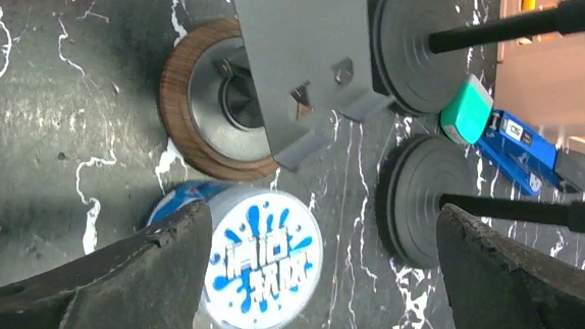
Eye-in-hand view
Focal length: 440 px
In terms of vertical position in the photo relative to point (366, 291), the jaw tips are further up.
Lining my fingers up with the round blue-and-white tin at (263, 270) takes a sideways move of 0.03 meters to the left.
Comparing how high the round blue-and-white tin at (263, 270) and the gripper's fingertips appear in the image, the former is lower.
